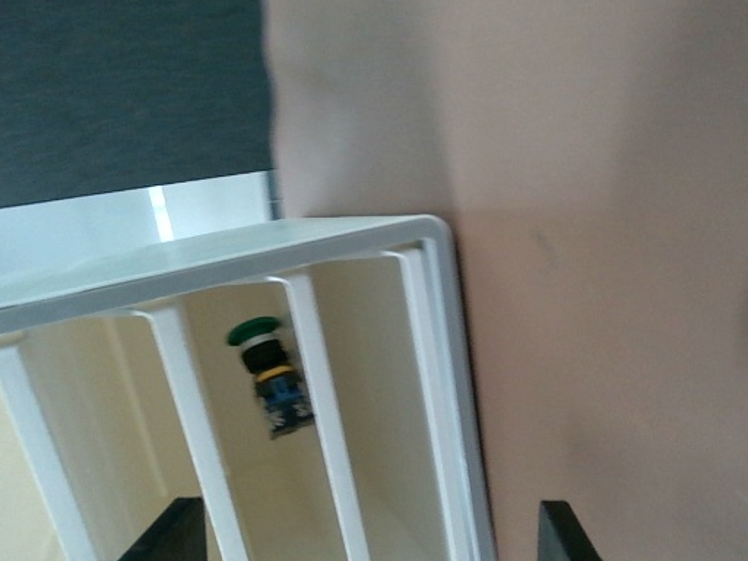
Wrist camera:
Aligning with the green-capped button seen at (260, 344). Lateral correction? Vertical correction in centimeters? A rough figure will do.
Jog 9 centimetres left and 2 centimetres up.
The green-capped button seen at (260, 344): still ahead of the fingertips after they advance 43 centimetres in the direction they face? Return a boolean.
false
